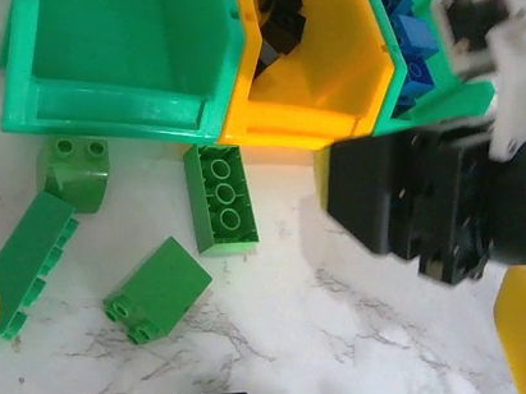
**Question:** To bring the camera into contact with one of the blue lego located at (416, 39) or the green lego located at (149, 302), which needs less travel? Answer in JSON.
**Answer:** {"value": "the green lego"}

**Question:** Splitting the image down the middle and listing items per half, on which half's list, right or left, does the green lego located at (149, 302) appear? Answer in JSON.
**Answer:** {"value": "left"}

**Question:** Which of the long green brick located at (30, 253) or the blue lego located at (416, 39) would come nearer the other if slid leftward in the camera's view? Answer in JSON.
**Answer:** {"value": "the blue lego"}

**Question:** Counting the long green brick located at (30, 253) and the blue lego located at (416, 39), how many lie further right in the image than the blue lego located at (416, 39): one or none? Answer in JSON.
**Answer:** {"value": "none"}

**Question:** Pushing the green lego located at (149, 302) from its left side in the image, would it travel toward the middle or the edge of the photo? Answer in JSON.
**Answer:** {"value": "the middle"}

